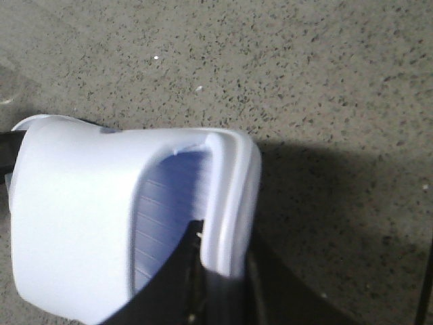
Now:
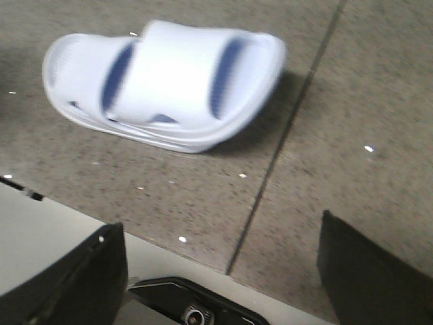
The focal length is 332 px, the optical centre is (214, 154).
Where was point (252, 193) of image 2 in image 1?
out of view
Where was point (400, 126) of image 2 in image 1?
out of view
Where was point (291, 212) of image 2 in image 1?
out of view
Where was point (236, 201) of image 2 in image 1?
out of view
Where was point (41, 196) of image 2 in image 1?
out of view
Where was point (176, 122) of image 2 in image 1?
out of view
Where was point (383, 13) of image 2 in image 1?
out of view
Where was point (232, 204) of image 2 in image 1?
out of view
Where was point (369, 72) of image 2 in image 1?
out of view
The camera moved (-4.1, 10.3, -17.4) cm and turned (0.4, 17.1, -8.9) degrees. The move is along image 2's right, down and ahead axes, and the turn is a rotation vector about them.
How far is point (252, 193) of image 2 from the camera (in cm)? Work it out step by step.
In image 1: out of view, so can't triangulate
Depth by eye ≈ 30.6 cm
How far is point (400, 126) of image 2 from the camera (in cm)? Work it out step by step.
In image 1: out of view, so can't triangulate
Depth by eye ≈ 29.8 cm
